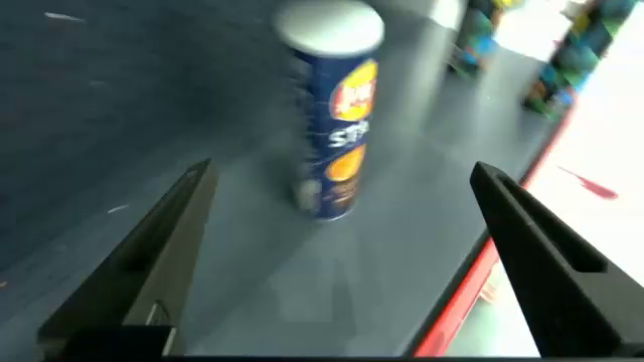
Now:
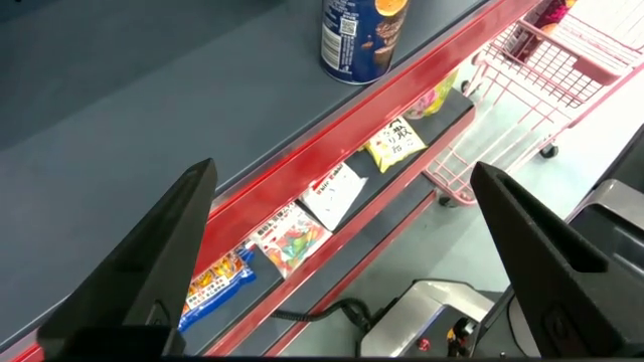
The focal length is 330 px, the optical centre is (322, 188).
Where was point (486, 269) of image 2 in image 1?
out of view
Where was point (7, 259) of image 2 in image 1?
out of view
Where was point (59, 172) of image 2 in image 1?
out of view
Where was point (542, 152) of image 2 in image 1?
hidden
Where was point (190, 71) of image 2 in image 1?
[258, 324]
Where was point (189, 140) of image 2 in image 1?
out of view
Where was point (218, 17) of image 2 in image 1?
[273, 250]
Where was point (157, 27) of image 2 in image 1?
[217, 269]
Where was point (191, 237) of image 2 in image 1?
on the gripper
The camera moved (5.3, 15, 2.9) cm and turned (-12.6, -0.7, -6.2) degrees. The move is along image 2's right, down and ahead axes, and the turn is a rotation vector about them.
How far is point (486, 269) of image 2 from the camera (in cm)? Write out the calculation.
In image 1: out of view, so can't triangulate
Depth by eye ≈ 118.3 cm
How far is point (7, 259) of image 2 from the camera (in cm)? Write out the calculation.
In image 1: out of view, so can't triangulate
Depth by eye ≈ 20.7 cm
